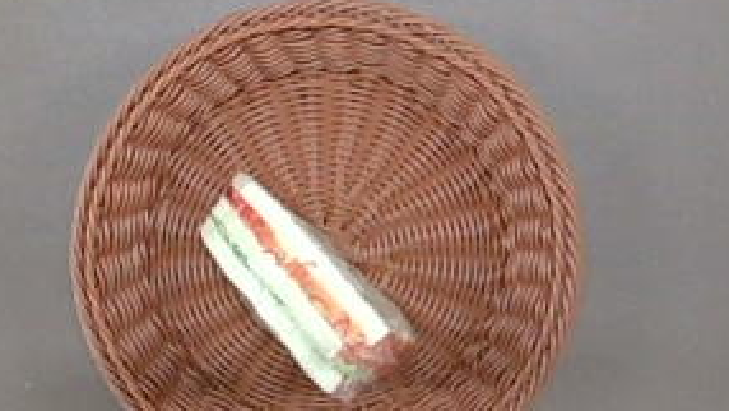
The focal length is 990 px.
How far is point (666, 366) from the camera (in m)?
0.634
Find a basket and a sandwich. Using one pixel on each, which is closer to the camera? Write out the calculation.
Basket: pixel (136, 312), depth: about 60.2 cm
Sandwich: pixel (304, 284), depth: about 53.2 cm
Depths: 53.2 < 60.2
Answer: sandwich
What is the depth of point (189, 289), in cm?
61.5
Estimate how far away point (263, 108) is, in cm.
59.5
